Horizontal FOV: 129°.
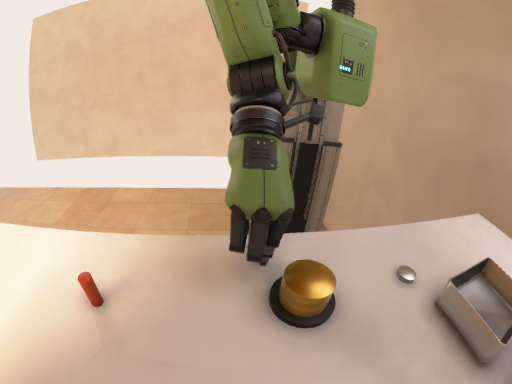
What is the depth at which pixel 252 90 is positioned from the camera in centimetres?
25.4

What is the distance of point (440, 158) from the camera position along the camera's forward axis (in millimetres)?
834

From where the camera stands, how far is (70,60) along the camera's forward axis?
2.318 m

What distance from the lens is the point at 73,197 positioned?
1962 mm

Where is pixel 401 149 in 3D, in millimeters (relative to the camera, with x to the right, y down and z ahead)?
(835, -244, 1104)

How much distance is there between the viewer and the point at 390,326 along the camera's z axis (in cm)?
19.3

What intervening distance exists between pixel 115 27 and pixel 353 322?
4.010m

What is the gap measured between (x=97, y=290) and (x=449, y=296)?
0.414 metres

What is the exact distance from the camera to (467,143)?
670 mm

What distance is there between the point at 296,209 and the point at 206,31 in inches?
122.84

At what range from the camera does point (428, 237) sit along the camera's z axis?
0.361m

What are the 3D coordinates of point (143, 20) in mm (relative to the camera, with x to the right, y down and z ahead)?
(-1649, -2513, 2369)

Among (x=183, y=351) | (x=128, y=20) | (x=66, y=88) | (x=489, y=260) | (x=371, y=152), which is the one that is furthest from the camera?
(x=66, y=88)

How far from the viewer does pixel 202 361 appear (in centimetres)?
15.6

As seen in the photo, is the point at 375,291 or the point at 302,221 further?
the point at 302,221

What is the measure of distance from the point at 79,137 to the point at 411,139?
14.095 feet

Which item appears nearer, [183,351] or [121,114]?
[183,351]

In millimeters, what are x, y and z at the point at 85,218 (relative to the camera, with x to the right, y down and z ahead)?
(-1581, 246, 1683)

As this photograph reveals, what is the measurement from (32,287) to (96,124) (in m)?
3.767

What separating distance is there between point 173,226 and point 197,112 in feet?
6.713

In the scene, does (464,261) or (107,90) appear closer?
(464,261)

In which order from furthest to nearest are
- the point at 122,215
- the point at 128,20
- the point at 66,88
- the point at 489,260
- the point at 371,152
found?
the point at 66,88, the point at 128,20, the point at 122,215, the point at 371,152, the point at 489,260

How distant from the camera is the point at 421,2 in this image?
70.1 centimetres
